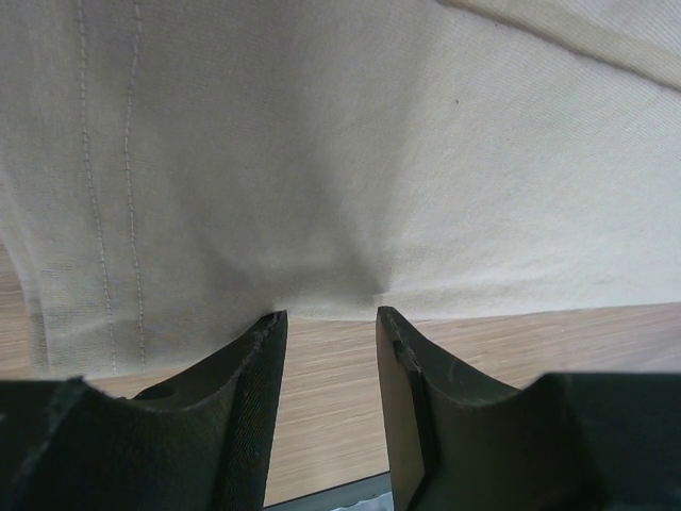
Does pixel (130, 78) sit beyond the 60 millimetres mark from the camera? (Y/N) Y
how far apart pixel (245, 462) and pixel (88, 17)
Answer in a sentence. distance from pixel (245, 462) to pixel (88, 17) is roughly 86 millimetres
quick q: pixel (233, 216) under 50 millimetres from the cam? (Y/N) N
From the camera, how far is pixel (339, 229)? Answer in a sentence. Pixel (339, 229) appears at a camera distance of 125 millimetres.
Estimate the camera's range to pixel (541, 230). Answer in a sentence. The z-distance from the camera to pixel (541, 230) is 149 millimetres.
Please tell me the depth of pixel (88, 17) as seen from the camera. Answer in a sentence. From where the picture was taken, pixel (88, 17) is about 72 millimetres away.
